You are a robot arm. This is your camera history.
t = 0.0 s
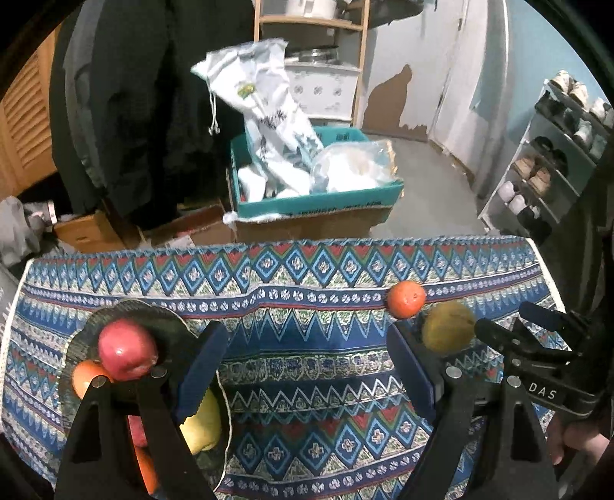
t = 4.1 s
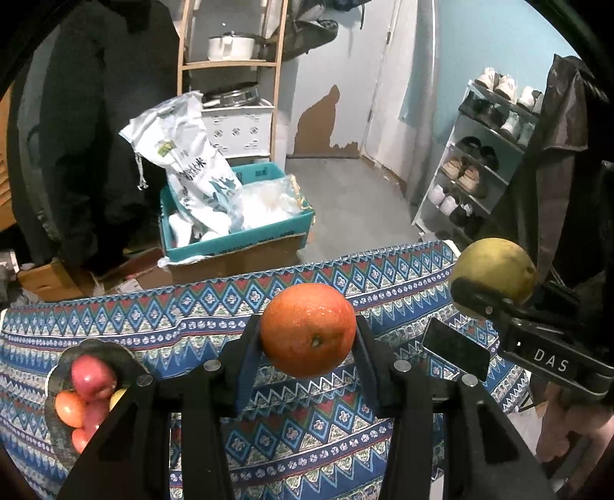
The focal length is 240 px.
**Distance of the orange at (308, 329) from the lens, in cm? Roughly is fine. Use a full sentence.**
From where the picture was taken, the orange at (308, 329) is about 9 cm away.

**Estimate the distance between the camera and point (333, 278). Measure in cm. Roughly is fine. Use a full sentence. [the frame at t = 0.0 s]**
As far as I can tell, point (333, 278) is 28 cm from the camera.

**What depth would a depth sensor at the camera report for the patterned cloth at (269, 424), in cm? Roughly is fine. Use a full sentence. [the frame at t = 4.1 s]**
From where the picture was taken, the patterned cloth at (269, 424) is about 23 cm away.

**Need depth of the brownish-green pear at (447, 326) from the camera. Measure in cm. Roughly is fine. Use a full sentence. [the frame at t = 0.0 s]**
The brownish-green pear at (447, 326) has a depth from the camera of 20 cm.

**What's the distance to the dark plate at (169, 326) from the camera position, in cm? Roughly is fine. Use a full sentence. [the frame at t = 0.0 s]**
Measured from the camera, the dark plate at (169, 326) is 21 cm away.

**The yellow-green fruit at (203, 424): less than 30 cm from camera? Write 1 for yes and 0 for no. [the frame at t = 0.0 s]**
1

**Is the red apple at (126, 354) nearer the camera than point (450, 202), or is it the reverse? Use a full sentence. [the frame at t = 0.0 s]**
Comparing the red apple at (126, 354) and point (450, 202), the smaller distance from the camera belongs to the red apple at (126, 354).

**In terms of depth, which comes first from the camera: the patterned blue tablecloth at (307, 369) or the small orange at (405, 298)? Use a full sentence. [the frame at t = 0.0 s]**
Of the patterned blue tablecloth at (307, 369) and the small orange at (405, 298), the one in front from the camera's view is the patterned blue tablecloth.

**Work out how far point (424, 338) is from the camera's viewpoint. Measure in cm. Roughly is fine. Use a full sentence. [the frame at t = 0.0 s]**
Point (424, 338) is at a depth of 23 cm.

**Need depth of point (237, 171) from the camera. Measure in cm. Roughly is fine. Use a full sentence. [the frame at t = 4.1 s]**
The camera sees point (237, 171) at a depth of 64 cm.

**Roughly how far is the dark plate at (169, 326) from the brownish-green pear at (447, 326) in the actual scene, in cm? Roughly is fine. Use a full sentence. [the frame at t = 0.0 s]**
Measured in 3D, the distance from the dark plate at (169, 326) to the brownish-green pear at (447, 326) is 29 cm.

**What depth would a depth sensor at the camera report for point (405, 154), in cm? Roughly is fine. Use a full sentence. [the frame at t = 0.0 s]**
Relative to the camera, point (405, 154) sits at a depth of 132 cm.

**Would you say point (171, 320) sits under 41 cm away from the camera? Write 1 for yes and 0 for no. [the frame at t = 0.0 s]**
1

